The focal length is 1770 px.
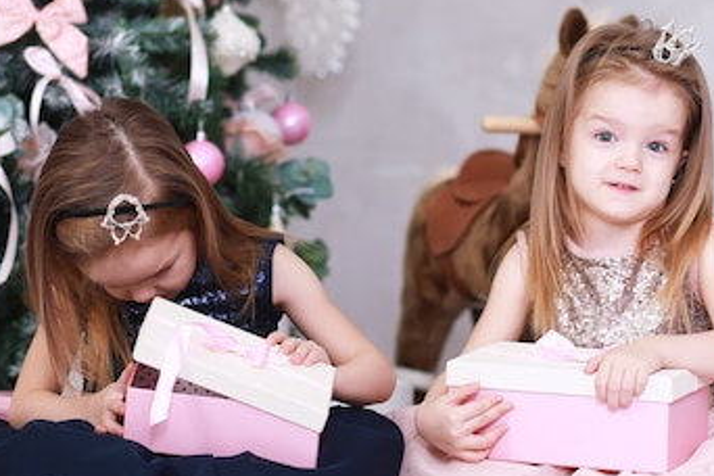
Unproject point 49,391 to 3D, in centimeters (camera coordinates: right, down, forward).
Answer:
(-45, 23, 264)

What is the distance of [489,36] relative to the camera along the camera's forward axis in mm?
4602

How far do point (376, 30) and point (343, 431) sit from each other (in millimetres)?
2298

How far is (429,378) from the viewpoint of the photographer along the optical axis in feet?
13.3

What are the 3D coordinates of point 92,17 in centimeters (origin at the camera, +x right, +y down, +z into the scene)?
(-49, -41, 335)

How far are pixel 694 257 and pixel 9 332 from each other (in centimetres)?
139

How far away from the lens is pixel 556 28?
458 cm

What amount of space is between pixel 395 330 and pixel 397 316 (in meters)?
0.04

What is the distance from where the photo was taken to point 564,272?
8.78 ft

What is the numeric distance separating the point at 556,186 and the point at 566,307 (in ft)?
0.62

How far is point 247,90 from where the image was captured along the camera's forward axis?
142 inches

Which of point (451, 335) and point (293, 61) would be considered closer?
point (293, 61)

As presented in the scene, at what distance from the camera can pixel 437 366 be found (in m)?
4.16

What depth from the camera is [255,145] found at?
3.48 meters

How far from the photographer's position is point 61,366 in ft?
8.66

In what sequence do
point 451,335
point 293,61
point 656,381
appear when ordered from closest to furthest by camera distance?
point 656,381 < point 293,61 < point 451,335

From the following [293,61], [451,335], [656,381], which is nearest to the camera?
[656,381]

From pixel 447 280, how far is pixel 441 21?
92 centimetres

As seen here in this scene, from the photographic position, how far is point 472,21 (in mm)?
4605

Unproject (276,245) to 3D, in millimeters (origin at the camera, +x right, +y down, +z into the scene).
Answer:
(-121, 11, 2697)

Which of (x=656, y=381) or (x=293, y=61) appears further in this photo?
(x=293, y=61)

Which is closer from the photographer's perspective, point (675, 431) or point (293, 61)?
point (675, 431)

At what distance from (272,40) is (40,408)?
2.13 meters
